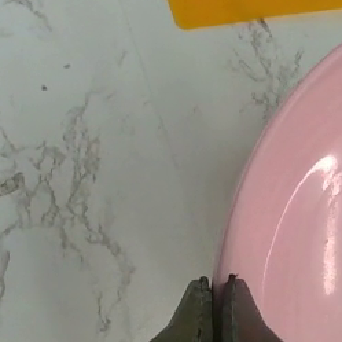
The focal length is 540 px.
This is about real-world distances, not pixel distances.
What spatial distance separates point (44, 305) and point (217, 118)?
0.180 metres

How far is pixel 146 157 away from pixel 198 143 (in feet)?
0.136

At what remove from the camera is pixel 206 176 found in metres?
0.387

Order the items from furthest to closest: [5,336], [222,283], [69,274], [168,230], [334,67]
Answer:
[168,230] → [69,274] → [5,336] → [334,67] → [222,283]

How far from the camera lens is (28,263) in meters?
0.332

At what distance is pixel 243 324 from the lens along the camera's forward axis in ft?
0.339

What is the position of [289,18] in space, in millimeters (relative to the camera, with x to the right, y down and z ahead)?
(98, -126, 451)

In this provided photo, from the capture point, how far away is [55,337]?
12.79 inches

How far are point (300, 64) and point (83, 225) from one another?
223 millimetres

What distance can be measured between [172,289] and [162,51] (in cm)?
17.2

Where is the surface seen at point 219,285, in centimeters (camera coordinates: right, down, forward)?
(1.2, 3.0, 13.7)

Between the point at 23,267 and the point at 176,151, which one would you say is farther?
the point at 176,151

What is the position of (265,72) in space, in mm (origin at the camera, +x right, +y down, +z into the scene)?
(75, -78, 429)

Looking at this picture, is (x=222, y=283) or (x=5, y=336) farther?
(x=5, y=336)

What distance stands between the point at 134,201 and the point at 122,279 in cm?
5.3

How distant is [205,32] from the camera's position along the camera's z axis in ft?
1.379

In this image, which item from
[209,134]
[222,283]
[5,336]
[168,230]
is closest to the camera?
[222,283]

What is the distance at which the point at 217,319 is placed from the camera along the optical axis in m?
0.120

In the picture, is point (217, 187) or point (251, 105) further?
point (251, 105)

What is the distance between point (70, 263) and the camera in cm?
34.1

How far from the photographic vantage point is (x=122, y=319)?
1.117ft

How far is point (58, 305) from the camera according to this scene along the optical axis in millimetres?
331

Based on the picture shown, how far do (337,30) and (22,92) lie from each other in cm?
26.9
